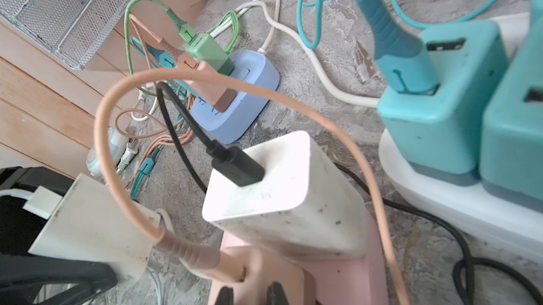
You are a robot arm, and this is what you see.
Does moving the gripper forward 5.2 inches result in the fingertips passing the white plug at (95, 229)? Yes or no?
Yes.
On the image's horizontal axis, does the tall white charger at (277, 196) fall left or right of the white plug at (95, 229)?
Right.
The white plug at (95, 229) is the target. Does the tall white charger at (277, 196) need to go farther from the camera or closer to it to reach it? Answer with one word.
Farther.
